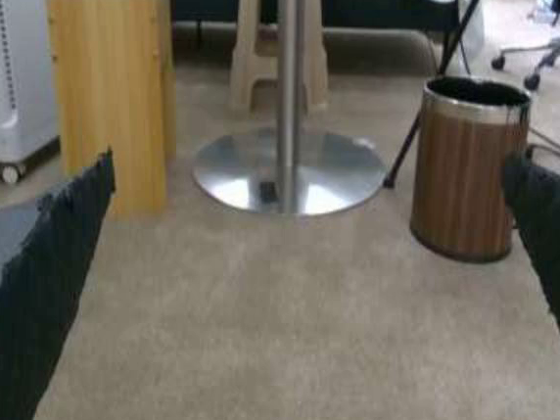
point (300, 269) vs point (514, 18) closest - point (300, 269)
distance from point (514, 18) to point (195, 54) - 2.81 m
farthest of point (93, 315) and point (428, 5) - point (428, 5)
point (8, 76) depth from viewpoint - 1.17 m
